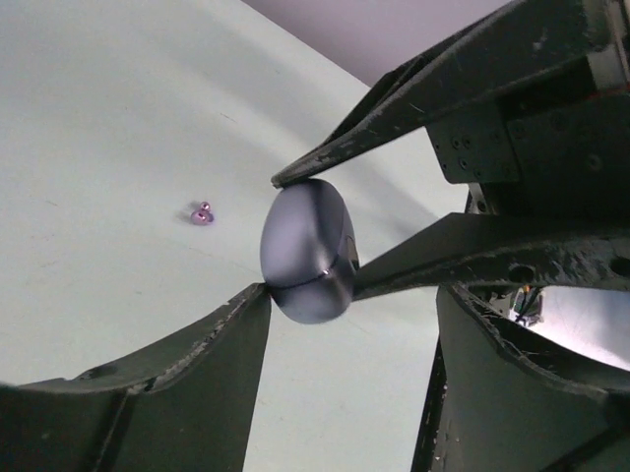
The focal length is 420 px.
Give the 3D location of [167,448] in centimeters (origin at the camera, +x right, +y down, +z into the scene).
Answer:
(-2.5, 3.6, 7.4)

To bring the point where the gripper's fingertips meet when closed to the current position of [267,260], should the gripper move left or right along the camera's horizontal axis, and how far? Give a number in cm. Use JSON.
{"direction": "left", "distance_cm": 2.9}

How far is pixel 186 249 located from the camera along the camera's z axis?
1.584 feet

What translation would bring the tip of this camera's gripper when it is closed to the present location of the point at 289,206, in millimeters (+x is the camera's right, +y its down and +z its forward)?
(-22, -30, 3)

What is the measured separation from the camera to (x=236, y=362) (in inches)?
4.47

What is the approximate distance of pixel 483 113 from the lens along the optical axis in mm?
162

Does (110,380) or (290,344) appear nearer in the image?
(110,380)

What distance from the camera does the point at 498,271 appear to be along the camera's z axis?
5.91 inches

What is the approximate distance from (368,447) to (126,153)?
42.9cm

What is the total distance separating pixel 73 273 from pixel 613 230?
0.447 meters

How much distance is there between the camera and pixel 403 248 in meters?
0.190

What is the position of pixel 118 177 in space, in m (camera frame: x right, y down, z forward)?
(-0.216, -0.065, 0.494)

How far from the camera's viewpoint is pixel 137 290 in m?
0.443

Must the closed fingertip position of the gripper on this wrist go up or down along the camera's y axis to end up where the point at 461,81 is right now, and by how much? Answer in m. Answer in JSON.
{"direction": "up", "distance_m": 0.068}

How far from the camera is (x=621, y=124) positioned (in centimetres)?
11.4

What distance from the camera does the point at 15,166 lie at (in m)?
0.457

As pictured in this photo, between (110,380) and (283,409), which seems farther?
(283,409)

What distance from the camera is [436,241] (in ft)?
0.587

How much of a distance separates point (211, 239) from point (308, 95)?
0.310 meters

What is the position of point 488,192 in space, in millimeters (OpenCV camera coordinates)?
(82, -21, 192)

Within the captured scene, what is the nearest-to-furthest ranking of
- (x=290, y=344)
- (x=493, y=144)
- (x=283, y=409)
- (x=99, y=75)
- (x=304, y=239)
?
1. (x=304, y=239)
2. (x=493, y=144)
3. (x=283, y=409)
4. (x=290, y=344)
5. (x=99, y=75)

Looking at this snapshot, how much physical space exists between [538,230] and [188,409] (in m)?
0.124

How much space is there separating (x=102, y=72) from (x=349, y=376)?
1.570 ft

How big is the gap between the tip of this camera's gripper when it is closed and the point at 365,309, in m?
0.396

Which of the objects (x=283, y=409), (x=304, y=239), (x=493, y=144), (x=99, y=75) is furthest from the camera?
(x=99, y=75)

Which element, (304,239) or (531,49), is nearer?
(531,49)

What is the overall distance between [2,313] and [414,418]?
1.400 feet
